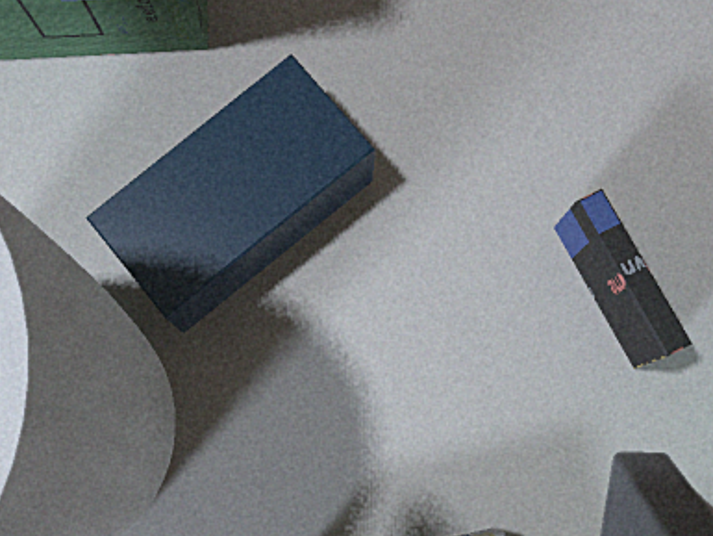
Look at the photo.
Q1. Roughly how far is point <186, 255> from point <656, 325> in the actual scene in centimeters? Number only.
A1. 13.3

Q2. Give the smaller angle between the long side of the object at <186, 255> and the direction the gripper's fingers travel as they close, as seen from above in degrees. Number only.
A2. 40

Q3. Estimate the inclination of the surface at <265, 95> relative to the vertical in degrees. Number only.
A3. 90

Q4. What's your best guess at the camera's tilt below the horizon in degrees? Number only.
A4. 77

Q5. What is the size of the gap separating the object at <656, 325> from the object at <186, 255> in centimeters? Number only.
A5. 5.9

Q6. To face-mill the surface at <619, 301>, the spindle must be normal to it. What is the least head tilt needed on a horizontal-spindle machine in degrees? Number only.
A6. 0

